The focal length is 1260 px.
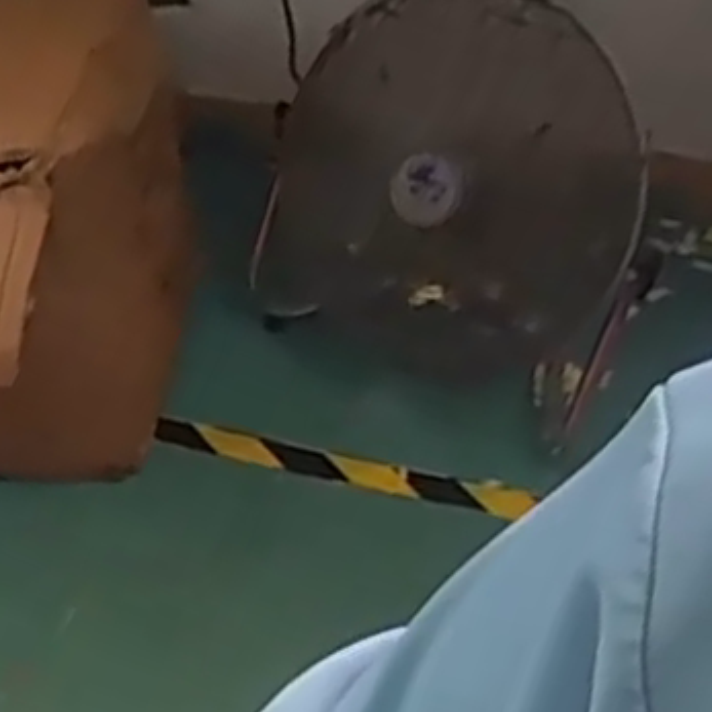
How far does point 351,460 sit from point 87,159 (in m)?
0.477

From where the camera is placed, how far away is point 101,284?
1.413 m

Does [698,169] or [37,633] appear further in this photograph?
[698,169]

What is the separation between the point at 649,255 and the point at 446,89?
1.633 ft

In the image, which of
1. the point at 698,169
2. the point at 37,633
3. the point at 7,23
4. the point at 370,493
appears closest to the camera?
the point at 7,23

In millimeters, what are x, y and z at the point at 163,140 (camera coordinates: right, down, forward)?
(-215, -238, 1401)

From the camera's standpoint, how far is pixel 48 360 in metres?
1.386

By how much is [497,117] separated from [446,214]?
19.9cm

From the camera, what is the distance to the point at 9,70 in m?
1.151

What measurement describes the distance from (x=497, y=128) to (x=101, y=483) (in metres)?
0.636

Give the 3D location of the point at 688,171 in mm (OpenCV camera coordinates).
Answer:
(448, -248, 1821)

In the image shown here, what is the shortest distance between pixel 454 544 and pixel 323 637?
0.592 feet

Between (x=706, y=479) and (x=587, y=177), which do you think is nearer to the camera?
(x=706, y=479)

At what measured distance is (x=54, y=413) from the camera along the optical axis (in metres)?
1.423

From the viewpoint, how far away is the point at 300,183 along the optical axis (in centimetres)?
150.9

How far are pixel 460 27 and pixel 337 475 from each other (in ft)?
1.686

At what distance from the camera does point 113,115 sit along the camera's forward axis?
128.5 cm

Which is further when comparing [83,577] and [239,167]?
[239,167]

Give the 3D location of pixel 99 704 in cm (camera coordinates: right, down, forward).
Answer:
(-26.9, 36.8, 128.1)

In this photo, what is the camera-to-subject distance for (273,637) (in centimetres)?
135.0

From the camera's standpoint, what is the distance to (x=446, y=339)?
1.561 m

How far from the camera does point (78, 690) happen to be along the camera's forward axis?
1.291 meters

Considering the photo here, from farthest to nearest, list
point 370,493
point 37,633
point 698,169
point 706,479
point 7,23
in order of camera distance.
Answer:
point 698,169 > point 370,493 > point 37,633 > point 7,23 > point 706,479
